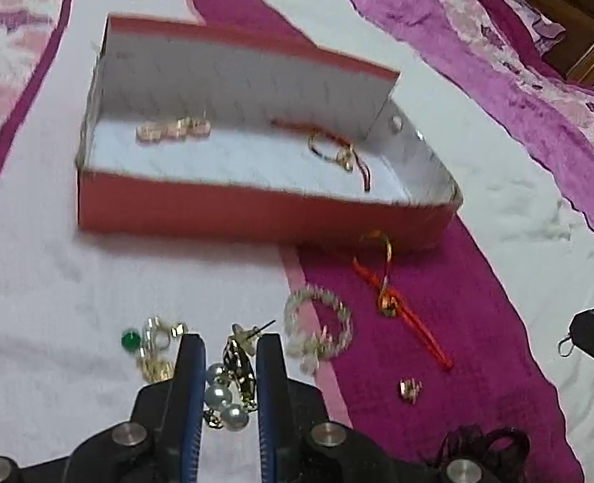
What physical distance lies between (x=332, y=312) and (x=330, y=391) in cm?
5.5

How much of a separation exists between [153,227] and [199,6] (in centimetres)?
57.5

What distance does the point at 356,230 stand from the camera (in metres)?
0.296

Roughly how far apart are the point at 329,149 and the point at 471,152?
0.729 feet

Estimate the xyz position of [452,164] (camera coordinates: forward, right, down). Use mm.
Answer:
(463, 175, -84)

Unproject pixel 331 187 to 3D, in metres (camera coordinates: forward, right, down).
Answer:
(0.359, 0.029, -0.044)

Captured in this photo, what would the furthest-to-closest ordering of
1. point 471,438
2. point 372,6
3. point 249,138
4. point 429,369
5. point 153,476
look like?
point 372,6
point 249,138
point 429,369
point 471,438
point 153,476

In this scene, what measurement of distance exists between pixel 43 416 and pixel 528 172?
23.67 inches

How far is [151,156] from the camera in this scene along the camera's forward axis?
310 millimetres

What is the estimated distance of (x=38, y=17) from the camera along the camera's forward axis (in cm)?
45.2

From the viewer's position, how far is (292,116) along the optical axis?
1.347 feet

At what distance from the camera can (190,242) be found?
0.263 meters

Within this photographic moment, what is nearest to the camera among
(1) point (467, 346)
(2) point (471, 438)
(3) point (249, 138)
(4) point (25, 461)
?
(4) point (25, 461)

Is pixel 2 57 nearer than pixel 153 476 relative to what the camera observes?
No

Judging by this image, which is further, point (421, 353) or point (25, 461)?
point (421, 353)

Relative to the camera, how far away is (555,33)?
1.303 m

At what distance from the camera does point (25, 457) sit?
14.2cm

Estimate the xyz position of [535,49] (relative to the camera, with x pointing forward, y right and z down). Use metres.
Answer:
(1.322, 0.897, -0.680)

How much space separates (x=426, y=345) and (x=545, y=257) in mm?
220

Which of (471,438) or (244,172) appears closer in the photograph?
(471,438)

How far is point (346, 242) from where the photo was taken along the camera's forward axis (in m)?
0.304

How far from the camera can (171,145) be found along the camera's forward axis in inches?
12.91

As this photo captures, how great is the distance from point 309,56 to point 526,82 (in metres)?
0.983
